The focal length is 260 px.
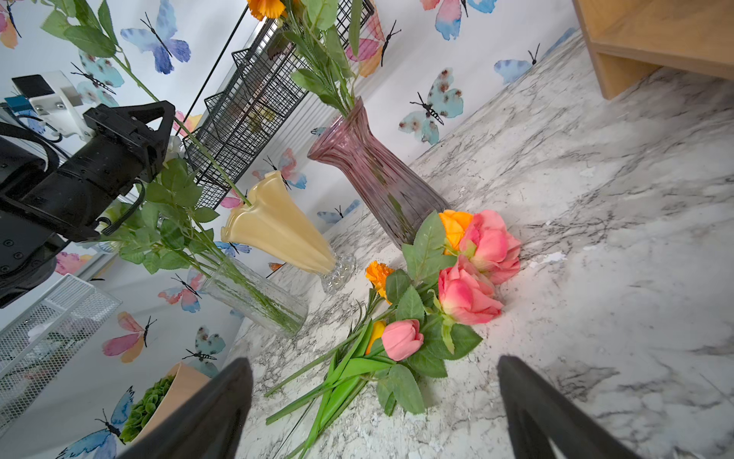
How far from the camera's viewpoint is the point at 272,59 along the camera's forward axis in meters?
0.534

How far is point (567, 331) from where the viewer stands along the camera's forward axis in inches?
8.50

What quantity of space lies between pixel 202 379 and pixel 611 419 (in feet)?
2.203

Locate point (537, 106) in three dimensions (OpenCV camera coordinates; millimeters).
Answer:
(274, -184, 418)

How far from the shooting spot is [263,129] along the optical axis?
24.20 inches

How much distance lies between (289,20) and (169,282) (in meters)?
0.789

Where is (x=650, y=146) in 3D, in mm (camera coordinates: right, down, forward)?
(281, -76, 256)

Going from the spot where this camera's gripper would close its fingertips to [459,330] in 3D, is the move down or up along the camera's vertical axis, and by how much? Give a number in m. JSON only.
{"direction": "down", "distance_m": 0.050}

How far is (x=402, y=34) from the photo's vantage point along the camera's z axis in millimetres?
504

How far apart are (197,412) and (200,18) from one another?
68.4 centimetres

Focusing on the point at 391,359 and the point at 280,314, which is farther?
the point at 280,314

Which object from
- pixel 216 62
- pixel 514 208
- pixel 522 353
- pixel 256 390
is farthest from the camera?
pixel 216 62

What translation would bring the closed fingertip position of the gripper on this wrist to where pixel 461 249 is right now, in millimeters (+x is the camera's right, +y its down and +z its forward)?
(107, -27, 202)

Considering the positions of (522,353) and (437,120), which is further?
(437,120)

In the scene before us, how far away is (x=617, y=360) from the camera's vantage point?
185 mm

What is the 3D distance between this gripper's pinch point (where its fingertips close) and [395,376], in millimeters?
217

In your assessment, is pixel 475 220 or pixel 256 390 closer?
pixel 475 220

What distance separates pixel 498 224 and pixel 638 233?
10.9 cm

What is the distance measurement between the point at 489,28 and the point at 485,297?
1.613 ft

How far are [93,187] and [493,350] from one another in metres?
0.465

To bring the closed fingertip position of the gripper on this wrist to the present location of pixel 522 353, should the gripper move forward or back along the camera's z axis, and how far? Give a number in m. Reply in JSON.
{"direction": "forward", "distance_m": 0.134}

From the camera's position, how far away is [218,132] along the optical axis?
2.014 feet

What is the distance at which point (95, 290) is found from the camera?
509 millimetres

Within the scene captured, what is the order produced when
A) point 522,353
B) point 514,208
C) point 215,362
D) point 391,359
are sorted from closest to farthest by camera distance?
point 522,353, point 391,359, point 514,208, point 215,362

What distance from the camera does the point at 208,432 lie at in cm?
7.4

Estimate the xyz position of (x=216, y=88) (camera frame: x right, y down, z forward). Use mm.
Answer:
(-342, -292, 576)

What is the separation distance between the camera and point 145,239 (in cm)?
44.1
